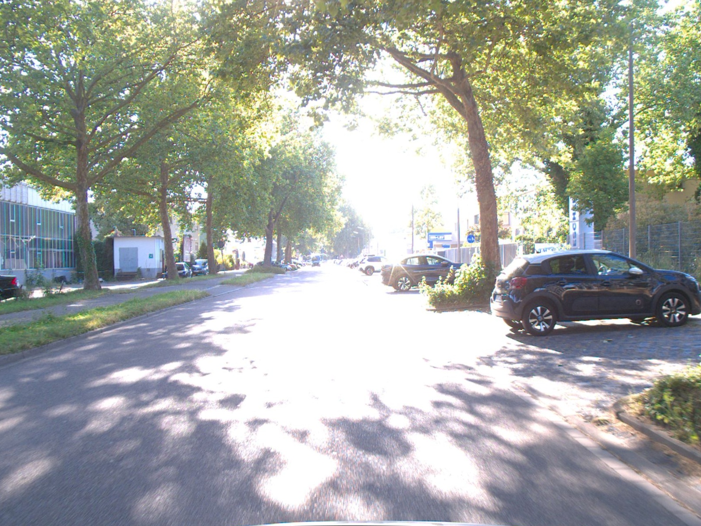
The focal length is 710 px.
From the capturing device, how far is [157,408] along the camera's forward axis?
6.98 meters

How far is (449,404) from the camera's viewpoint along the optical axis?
726cm

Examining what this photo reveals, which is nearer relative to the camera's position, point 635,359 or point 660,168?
point 635,359

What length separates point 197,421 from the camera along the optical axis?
20.8ft

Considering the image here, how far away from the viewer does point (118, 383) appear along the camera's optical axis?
8617 millimetres

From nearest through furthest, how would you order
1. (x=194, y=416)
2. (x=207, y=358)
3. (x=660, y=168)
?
(x=194, y=416), (x=207, y=358), (x=660, y=168)

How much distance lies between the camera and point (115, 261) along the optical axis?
67.4m

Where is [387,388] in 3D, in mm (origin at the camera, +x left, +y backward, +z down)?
(-413, -8020, 1356)

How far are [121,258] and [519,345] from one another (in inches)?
2398

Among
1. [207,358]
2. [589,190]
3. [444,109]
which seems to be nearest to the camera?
[207,358]

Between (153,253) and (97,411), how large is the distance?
206 feet

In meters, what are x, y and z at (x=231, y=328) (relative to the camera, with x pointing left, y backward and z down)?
(2.53, -15.06, 1.33)

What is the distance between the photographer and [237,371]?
919cm

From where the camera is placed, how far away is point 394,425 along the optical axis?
249 inches

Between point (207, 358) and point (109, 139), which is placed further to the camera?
point (109, 139)

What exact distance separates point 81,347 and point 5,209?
46488mm

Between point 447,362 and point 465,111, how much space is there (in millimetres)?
11750

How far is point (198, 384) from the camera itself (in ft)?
27.3

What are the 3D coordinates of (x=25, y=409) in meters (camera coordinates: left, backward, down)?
(3.36, -7.29, 1.44)

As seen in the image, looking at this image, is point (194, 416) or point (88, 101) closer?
point (194, 416)

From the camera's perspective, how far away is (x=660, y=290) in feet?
43.4

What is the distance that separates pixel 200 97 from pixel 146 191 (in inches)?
695

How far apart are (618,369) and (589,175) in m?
28.9
